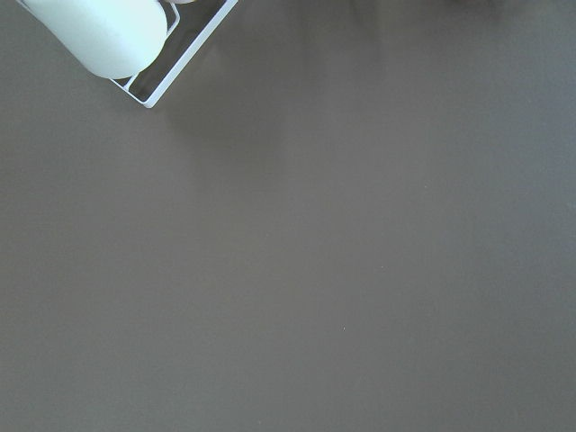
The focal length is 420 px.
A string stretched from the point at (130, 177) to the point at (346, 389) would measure 279 mm.
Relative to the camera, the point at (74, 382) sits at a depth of 388 mm.
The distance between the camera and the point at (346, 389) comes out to 374 mm.
